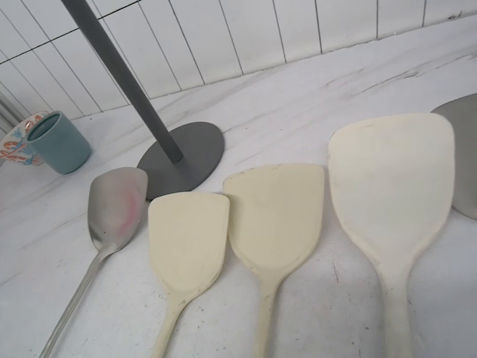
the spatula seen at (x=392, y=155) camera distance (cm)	24
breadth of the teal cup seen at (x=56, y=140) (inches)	3
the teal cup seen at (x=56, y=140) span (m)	0.10
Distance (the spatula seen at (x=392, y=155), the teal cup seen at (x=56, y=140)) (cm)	47
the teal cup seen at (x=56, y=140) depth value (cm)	47
